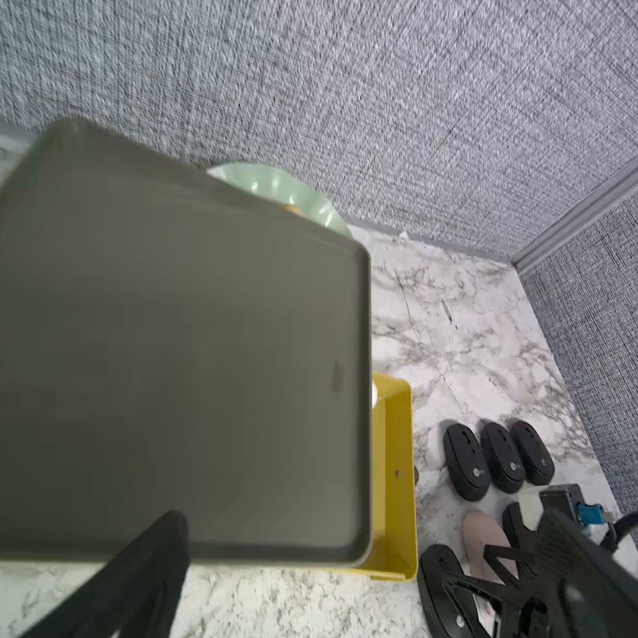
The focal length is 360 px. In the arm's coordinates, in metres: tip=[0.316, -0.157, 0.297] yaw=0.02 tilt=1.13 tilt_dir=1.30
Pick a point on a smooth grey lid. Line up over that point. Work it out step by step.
Smooth grey lid: at (119, 366)
Where the gripper would land: (251, 543)
Gap right in the picture ≈ -0.071 m
Gap up in the picture ≈ 0.061 m
Picture right, in the arm's axes = (cos(yaw), sin(yaw)) = (cos(0.02), sin(0.02)) = (1.000, 0.020)
Picture up, in the arm's axes = (-sin(yaw), cos(yaw)) = (-0.020, 1.000)
Move = gap right * picture right + gap up * picture up = -0.071 * (1.000, 0.020) + 0.061 * (-0.020, 1.000) = (-0.072, 0.060) m
New position = tip + move = (0.316, -0.157) + (-0.072, 0.060) = (0.244, -0.097) m
Distance to move = sqrt((-0.072)^2 + 0.060^2) = 0.094 m
Lined up before the move (within 0.02 m)? 0.094 >= 0.02, so no
